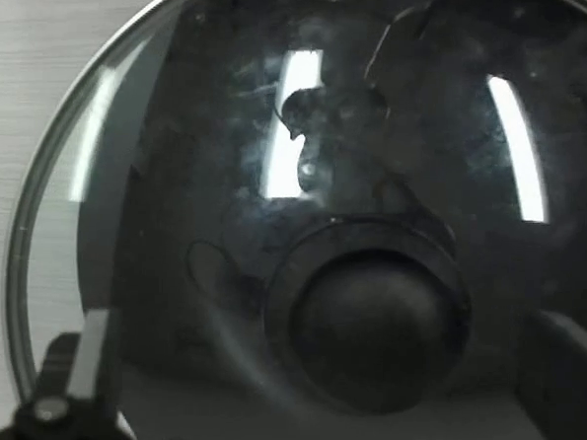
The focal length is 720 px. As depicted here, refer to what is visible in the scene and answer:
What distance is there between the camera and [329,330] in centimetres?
20.9

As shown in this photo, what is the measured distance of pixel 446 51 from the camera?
23.5 centimetres

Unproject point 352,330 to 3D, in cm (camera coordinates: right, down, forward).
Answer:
(1.6, 3.1, 20.8)

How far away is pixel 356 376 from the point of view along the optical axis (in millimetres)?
208

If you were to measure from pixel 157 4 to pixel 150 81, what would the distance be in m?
0.03

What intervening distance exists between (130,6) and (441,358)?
249mm

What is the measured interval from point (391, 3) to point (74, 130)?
0.11 m

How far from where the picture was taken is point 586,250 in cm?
23.8

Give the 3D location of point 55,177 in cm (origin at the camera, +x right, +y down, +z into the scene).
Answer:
(-8.7, -1.6, 25.6)

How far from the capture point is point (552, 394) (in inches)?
6.10

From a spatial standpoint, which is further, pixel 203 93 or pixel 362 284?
pixel 203 93

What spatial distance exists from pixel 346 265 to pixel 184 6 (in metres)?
0.10

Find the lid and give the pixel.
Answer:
(385, 146)

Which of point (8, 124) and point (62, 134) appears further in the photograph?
point (8, 124)

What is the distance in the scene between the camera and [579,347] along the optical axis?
0.488 ft

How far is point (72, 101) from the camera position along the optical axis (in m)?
0.25

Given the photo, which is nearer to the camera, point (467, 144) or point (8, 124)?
point (467, 144)

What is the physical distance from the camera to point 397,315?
0.21 m
